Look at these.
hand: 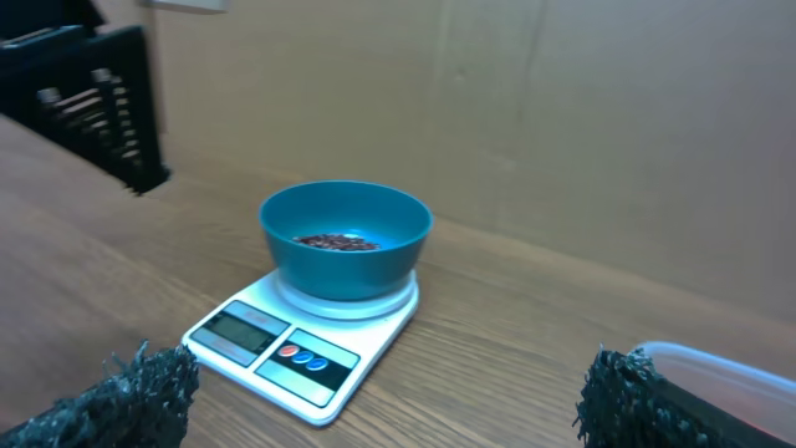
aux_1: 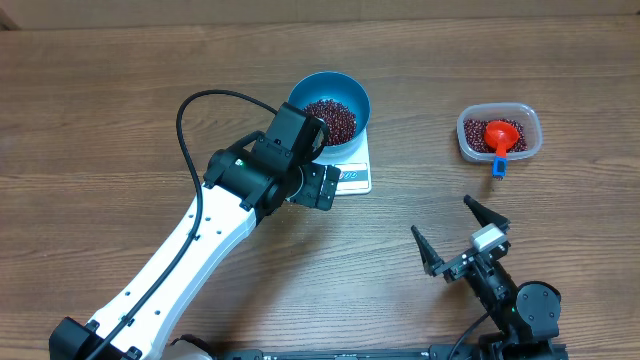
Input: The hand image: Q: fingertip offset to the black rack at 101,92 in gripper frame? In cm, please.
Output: Left by 13.0 cm, up by 5.0 cm, forward by 11.1 cm.
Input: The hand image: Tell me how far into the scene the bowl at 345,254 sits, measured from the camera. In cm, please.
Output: 32.4 cm.
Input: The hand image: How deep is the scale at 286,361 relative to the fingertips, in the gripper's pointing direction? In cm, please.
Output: 17.6 cm.
